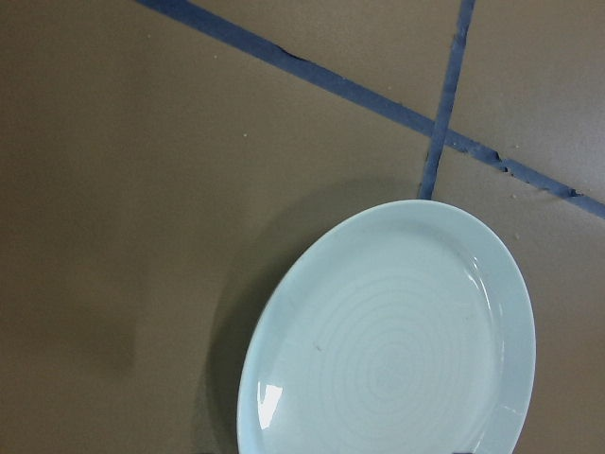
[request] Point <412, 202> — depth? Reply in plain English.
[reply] The distance from the camera to point <412, 202> is 22.1 centimeters.
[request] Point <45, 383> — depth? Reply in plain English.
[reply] In this image, the depth of point <45, 383> is roughly 17.0 centimeters.
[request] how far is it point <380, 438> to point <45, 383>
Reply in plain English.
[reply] From point <380, 438> to point <45, 383> it is 16.7 centimeters.
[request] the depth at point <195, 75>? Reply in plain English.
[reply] The depth of point <195, 75> is 18.9 centimeters.
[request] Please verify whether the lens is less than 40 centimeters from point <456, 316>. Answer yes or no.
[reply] yes
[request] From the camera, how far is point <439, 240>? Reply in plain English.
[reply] Measured from the camera, point <439, 240> is 24.7 centimeters away.
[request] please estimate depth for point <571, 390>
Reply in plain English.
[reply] Point <571, 390> has a depth from the camera of 31.9 centimeters.
